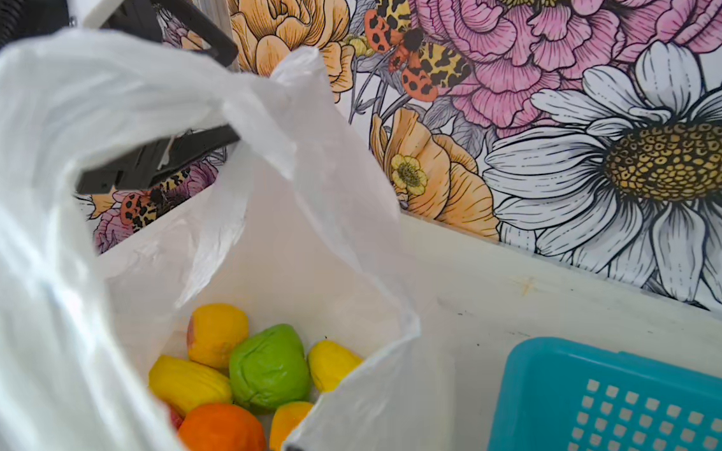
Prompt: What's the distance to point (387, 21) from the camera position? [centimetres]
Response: approx. 56.2 cm

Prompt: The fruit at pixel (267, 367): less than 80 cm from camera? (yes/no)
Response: yes

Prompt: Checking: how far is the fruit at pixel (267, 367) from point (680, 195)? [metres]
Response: approx. 0.426 m

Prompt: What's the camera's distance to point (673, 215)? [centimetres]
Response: approx. 49.4 cm

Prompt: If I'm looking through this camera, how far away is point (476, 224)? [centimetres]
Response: approx. 63.1 cm

